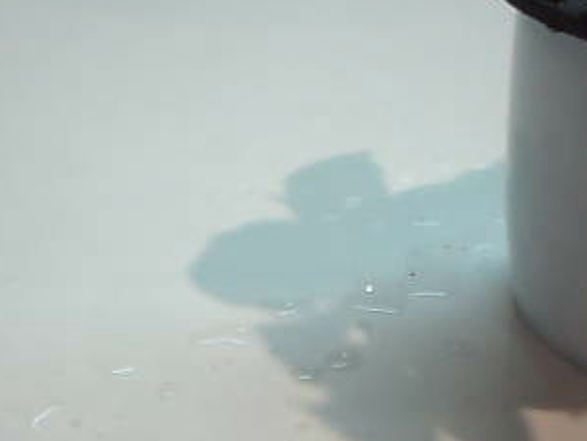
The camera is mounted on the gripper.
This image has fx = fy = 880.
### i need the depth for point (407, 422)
roughly 29 centimetres

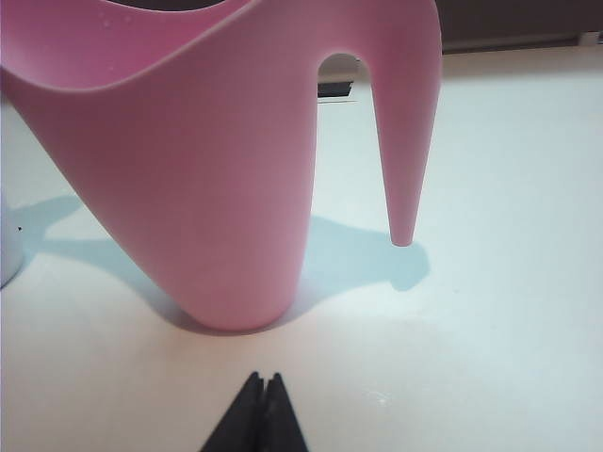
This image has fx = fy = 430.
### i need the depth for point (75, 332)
roughly 32 centimetres

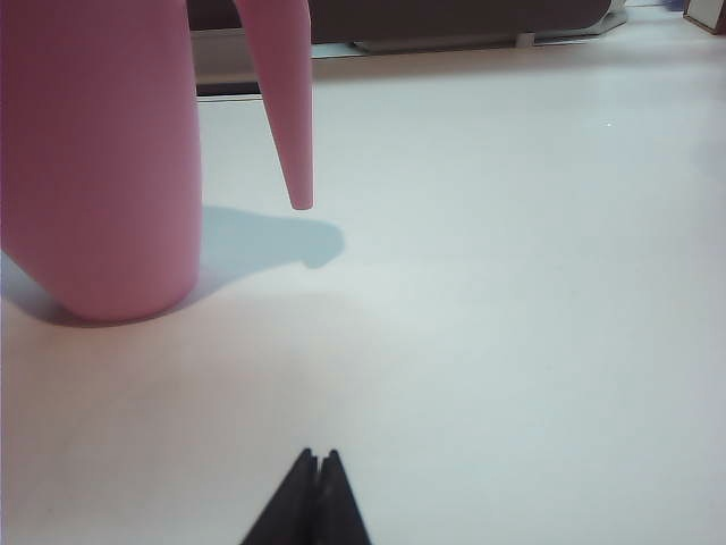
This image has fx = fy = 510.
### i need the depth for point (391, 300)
roughly 32 centimetres

